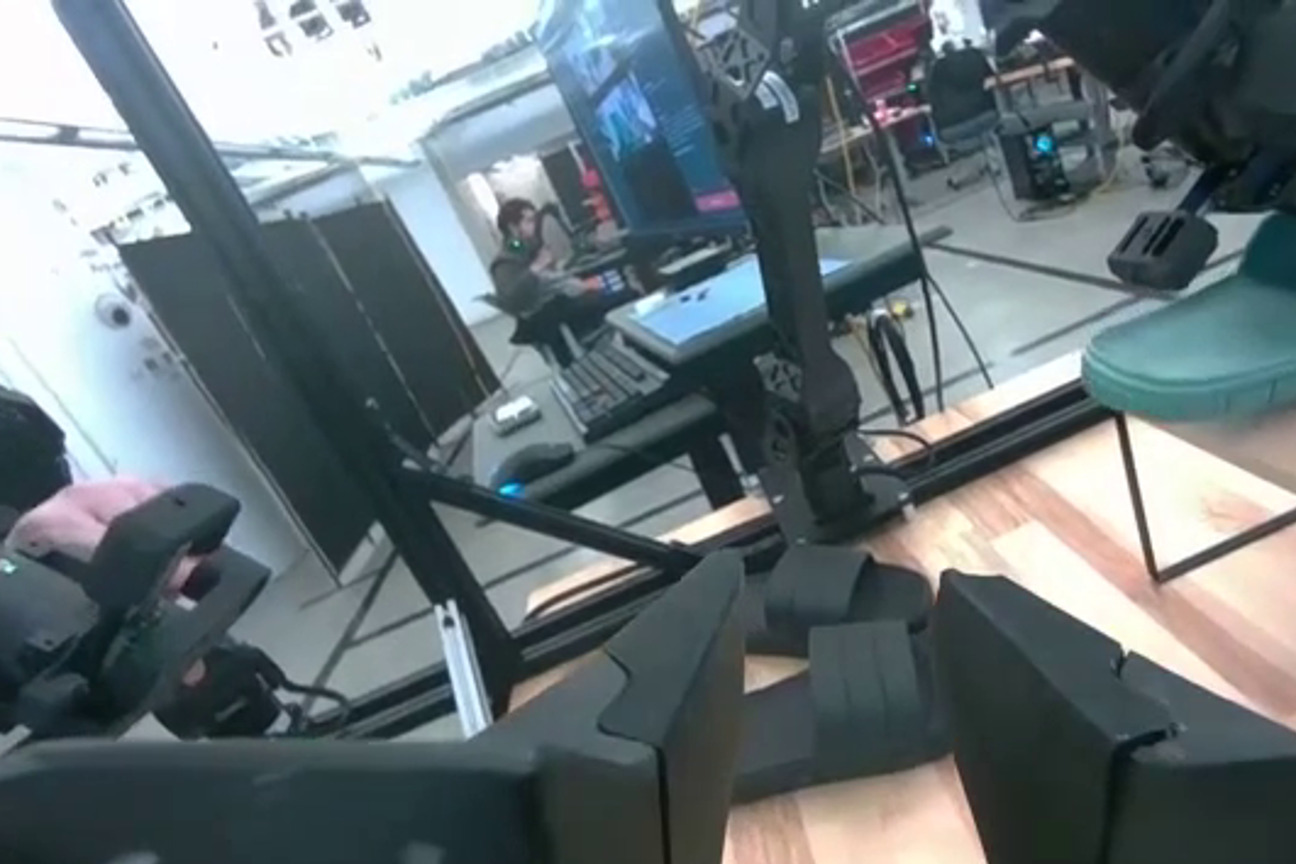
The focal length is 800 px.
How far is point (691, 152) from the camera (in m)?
1.019
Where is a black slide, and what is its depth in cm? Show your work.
Pixel: (843, 723)
Edge pixels: (813, 632), (843, 780)
Size in pixels = sqrt((843 - 813)^2 + (780 - 632)^2) = 151 px
True size: about 9.4 cm
Distance from the camera = focal length * true size / size in pixels = 800 * 9.4 / 151 = 49.8 cm
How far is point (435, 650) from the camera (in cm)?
287.1
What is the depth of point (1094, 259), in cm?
383.4
